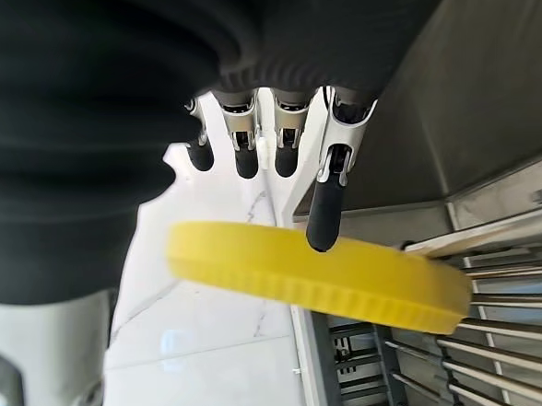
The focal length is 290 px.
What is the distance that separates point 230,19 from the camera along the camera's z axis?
53 millimetres

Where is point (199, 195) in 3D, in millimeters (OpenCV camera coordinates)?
(-124, -12, 495)

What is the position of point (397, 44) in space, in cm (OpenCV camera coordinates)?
(3.0, -3.8, 7.1)

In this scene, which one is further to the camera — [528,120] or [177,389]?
[177,389]

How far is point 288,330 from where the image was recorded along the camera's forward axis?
44.9 cm

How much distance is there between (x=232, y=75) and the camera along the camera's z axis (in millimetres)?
80

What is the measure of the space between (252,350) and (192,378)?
9.6 centimetres

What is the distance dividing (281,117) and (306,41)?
7.7cm

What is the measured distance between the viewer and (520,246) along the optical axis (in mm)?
134

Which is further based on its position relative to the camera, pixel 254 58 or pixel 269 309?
pixel 269 309

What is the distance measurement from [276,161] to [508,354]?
17.1 cm

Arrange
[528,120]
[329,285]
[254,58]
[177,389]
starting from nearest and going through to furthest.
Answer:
[254,58] < [329,285] < [528,120] < [177,389]

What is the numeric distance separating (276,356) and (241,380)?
61 millimetres

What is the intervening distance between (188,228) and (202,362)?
1.184 ft

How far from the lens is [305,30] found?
0.064 m

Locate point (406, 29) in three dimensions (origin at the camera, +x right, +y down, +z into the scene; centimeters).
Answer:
(3.0, -3.8, 6.5)

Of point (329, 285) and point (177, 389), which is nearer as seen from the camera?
point (329, 285)

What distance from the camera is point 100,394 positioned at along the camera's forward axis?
0.196 ft

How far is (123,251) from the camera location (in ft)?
0.209

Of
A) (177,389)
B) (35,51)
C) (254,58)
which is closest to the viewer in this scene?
(35,51)

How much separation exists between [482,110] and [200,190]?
41.1 centimetres

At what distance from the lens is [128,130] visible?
0.048 metres

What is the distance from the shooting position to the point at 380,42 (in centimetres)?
7.0
